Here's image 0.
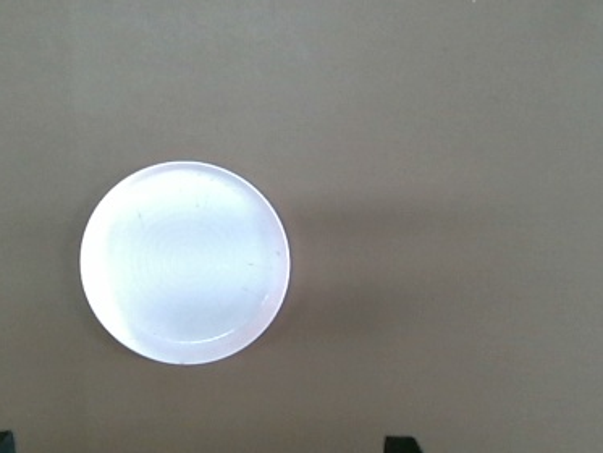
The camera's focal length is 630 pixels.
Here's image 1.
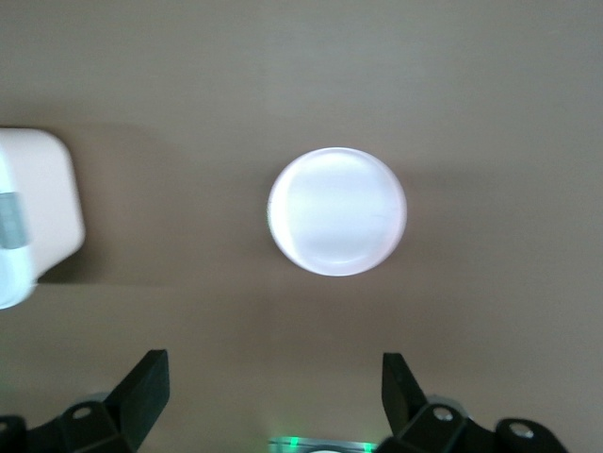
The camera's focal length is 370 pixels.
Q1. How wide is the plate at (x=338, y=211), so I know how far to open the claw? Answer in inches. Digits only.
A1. 7.6

